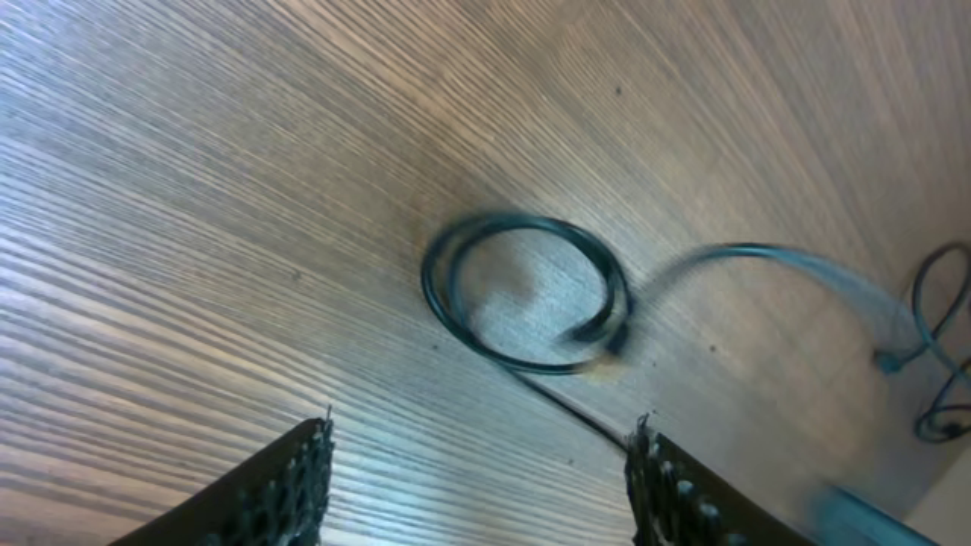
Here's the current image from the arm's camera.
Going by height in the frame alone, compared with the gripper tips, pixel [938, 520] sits lower.
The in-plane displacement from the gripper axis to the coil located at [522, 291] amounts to 21 millimeters right and 61 millimeters down.
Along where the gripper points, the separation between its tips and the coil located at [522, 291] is 178 millimeters.
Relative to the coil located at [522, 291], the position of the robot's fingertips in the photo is lower.
